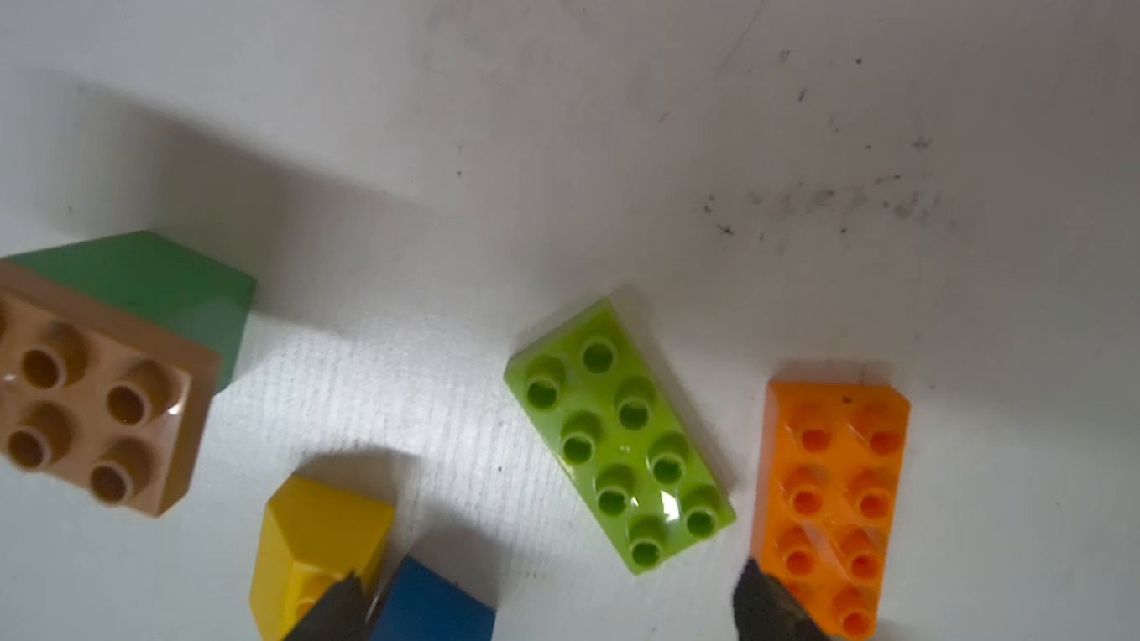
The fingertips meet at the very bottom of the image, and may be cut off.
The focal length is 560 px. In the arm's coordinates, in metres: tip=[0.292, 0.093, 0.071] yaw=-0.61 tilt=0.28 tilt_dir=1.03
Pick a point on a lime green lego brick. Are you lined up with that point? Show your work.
Lime green lego brick: pixel (583, 382)
Spot straight below the gripper: (546, 444)
Offset right in the picture ≈ 0.008 m
Offset up in the picture ≈ 0.022 m
Picture right, in the arm's axes = (cos(yaw), sin(yaw)) = (cos(-0.61), sin(-0.61)) = (0.820, -0.573)
Picture up, in the arm's axes = (-sin(yaw), cos(yaw)) = (0.573, 0.820)
Move = offset right × picture right + offset up × picture up = 0.008 × (0.820, -0.573) + 0.022 × (0.573, 0.820) = (0.019, 0.013) m
Target = tip + move = (0.292, 0.093) + (0.019, 0.013) = (0.311, 0.106) m
Distance to move = √(0.019² + 0.013²) = 0.023 m
Lined up (within 0.02 m)? 0.023 ≥ 0.02, so no
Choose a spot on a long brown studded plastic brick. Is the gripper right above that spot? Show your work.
Long brown studded plastic brick: pixel (23, 368)
Spot straight below the gripper: (546, 444)
Offset right in the picture ≈ -0.093 m
Offset up in the picture ≈ 0.037 m
Picture right, in the arm's axes = (cos(yaw), sin(yaw)) = (cos(-0.61), sin(-0.61)) = (0.820, -0.573)
Picture up, in the arm's axes = (-sin(yaw), cos(yaw)) = (0.573, 0.820)
Move = offset right × picture right + offset up × picture up = -0.093 × (0.820, -0.573) + 0.037 × (0.573, 0.820) = (-0.055, 0.084) m
Target = tip + move = (0.292, 0.093) + (-0.055, 0.084) = (0.237, 0.177) m
Distance to move = √((-0.055)² + 0.084²) = 0.100 m
Lined up (within 0.02 m)? 0.100 ≥ 0.02, so no
